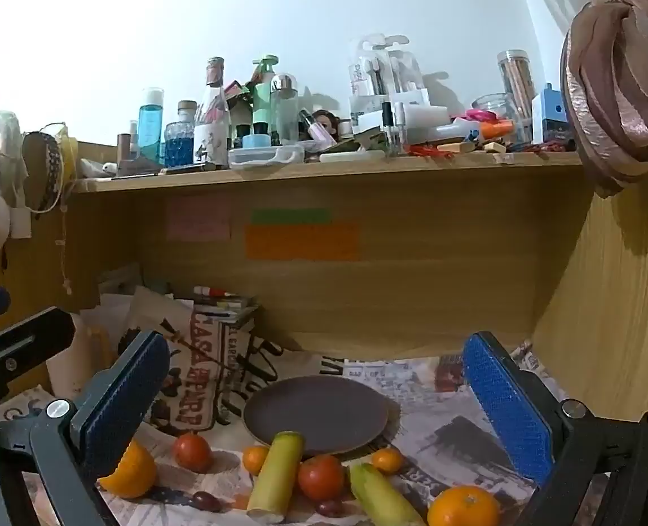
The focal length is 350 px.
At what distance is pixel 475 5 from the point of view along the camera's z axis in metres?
0.473

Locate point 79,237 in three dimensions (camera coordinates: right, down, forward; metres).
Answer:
(-0.428, -0.038, 0.502)

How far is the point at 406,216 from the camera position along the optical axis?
1.839 feet

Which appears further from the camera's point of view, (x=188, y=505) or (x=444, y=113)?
(x=444, y=113)

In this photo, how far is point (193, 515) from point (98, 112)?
846 mm

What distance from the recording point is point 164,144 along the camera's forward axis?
0.442 metres

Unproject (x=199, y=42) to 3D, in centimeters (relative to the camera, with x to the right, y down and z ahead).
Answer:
(-25.8, -45.5, 58.7)

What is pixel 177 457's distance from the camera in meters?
0.324

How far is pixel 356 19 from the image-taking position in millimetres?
525

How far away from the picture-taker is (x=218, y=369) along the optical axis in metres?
0.536

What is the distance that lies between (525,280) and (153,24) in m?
0.947

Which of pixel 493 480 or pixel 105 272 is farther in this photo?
pixel 105 272

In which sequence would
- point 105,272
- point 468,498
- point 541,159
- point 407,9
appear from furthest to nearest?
point 105,272
point 407,9
point 541,159
point 468,498

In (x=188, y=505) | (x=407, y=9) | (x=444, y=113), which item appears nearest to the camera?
(x=188, y=505)

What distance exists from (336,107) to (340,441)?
521 millimetres

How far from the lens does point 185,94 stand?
2.007 ft

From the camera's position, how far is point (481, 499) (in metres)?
0.221

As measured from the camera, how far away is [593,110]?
165mm

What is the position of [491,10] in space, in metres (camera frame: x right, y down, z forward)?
(0.320, -0.462, 0.469)

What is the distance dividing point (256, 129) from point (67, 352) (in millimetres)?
438

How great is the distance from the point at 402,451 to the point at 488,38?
672 millimetres

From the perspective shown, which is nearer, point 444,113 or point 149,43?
point 444,113

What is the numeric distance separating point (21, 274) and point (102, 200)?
0.764 ft
